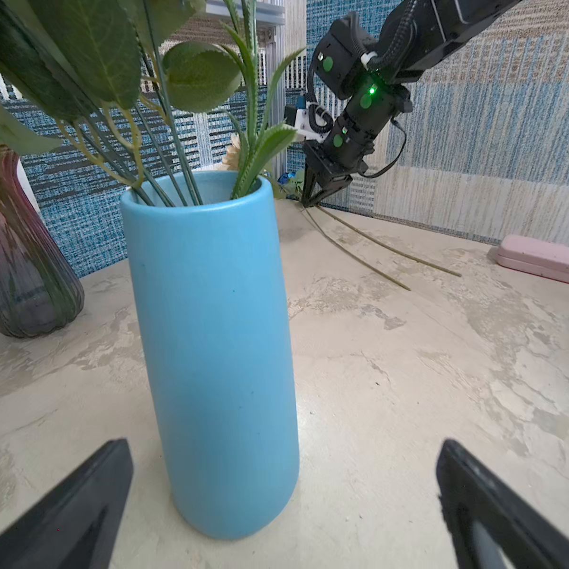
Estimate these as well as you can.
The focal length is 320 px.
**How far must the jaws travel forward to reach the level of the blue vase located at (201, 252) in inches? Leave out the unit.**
2.5

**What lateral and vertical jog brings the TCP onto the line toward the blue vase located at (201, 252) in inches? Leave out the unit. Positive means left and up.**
+1.2, +1.4

